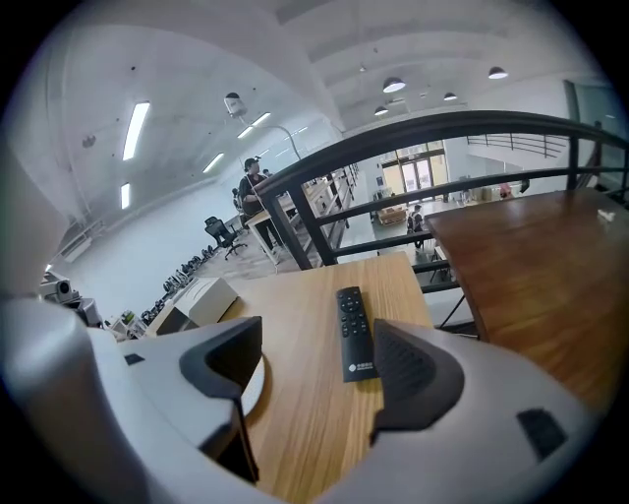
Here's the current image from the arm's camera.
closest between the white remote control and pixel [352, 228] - not in view
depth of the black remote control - 0.2 metres
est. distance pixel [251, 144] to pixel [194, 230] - 3.7 metres
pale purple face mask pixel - not in frame
